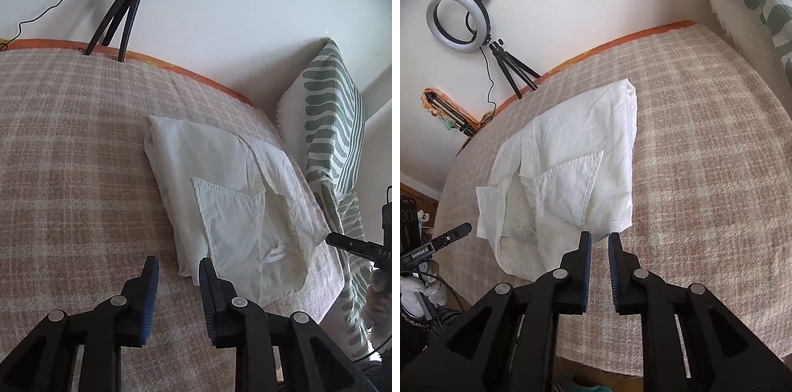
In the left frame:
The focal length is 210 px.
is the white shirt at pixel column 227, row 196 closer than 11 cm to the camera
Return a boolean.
false
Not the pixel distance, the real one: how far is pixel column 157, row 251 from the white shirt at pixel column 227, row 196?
8.7 cm
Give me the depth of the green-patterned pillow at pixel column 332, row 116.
50.5 cm
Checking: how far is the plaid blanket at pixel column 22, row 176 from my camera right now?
13.7 cm
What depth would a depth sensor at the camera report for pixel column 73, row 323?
5.9 cm
